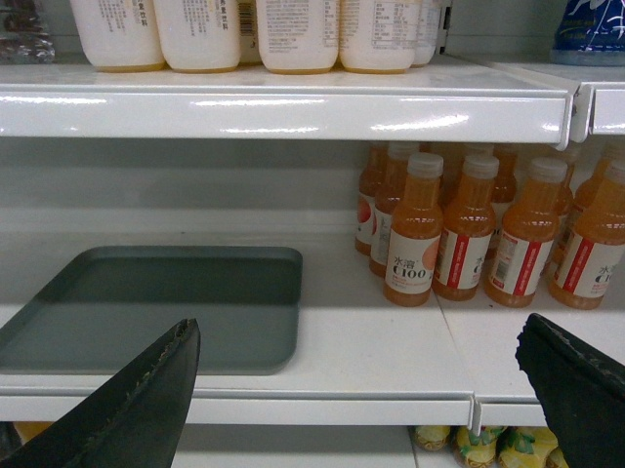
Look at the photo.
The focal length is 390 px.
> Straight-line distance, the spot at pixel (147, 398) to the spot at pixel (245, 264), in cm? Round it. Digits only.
52
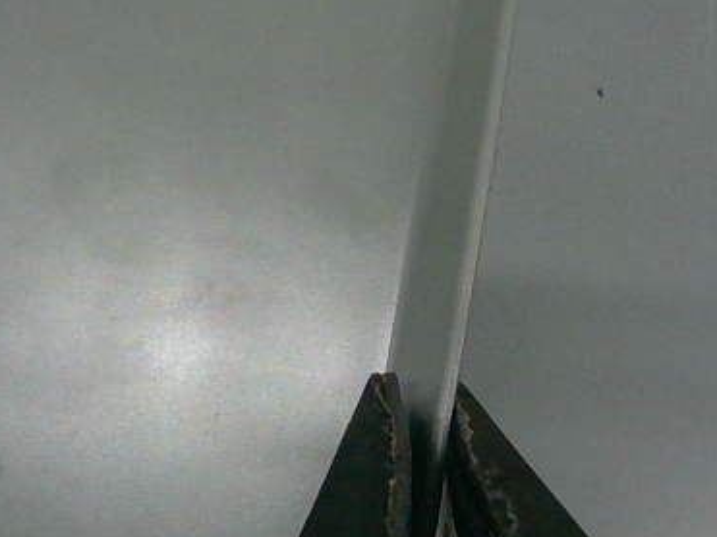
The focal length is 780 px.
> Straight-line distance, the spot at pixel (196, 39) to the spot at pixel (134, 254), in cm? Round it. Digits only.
4
